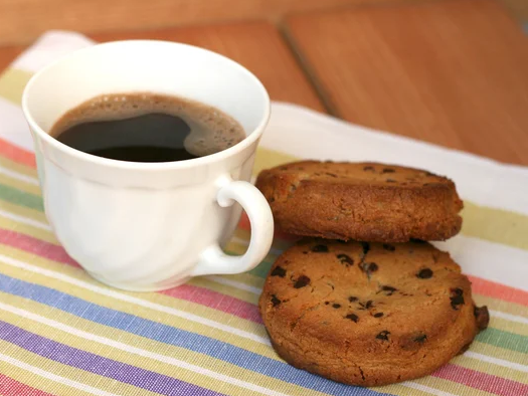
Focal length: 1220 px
Estimate the distance from the camera to the cup rim. Tell me briefly.
15.7 inches from the camera.
depth of the black coffee
Answer in a sentence.
The black coffee sits about 17.8 inches away.
What depth would a depth sensor at the camera report for the point at (230,187)? Tell me briefly.
16.2 inches, roughly.
At what distance from the camera does the white ceramic cup appear? Tell me briefly.
16.0 inches from the camera.
Let me know the depth of the point at (411,205). Tell me briefly.
Depth: 16.8 inches.
So how far is the white ceramic cup near (150,195) from the cup rim near (146,164)? Tell me briefly.
Roughly 0.5 inches in a straight line.
The point at (74,282) is how far from the camera? Tell me briefly.
Around 17.6 inches.
